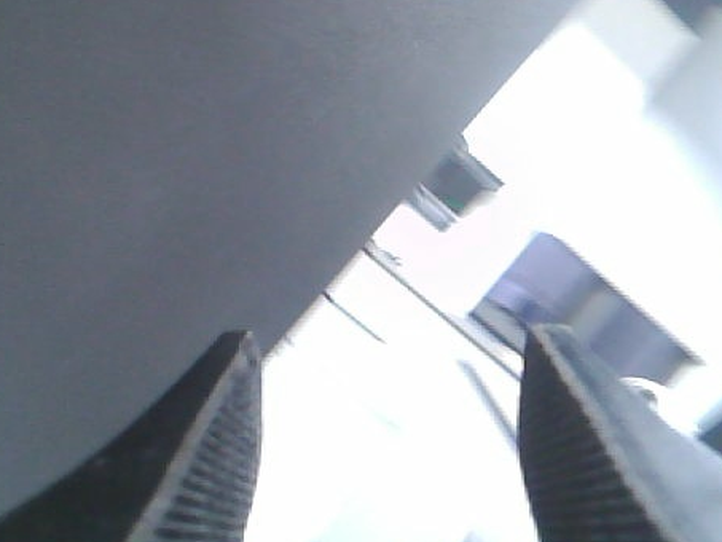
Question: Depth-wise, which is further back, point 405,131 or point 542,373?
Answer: point 405,131

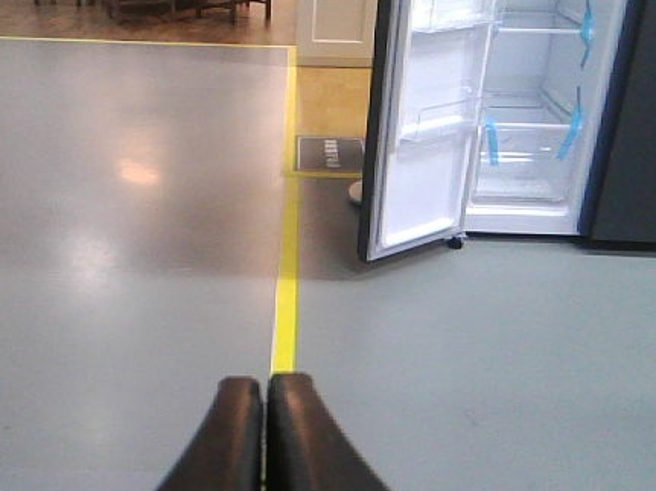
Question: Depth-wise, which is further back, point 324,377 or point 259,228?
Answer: point 259,228

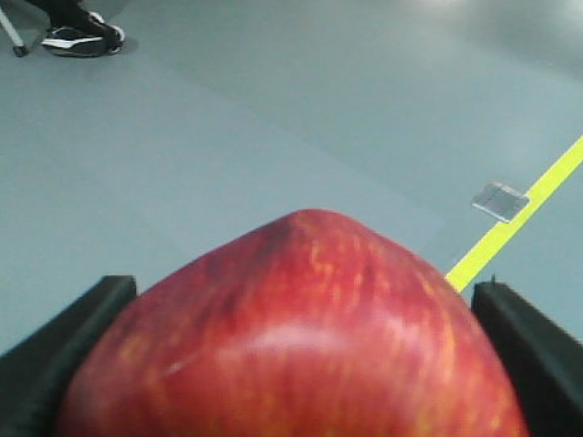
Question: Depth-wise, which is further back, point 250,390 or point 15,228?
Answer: point 15,228

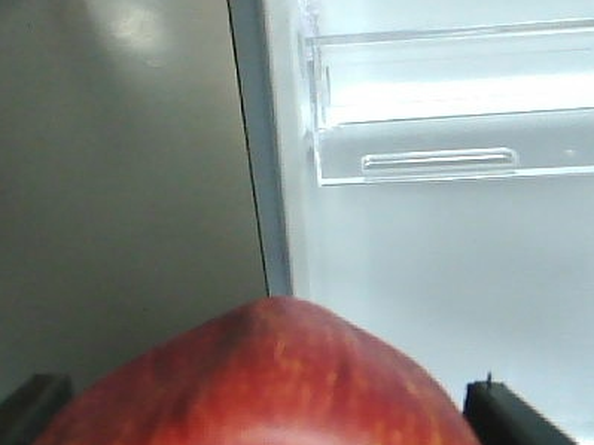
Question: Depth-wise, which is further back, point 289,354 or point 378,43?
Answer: point 378,43

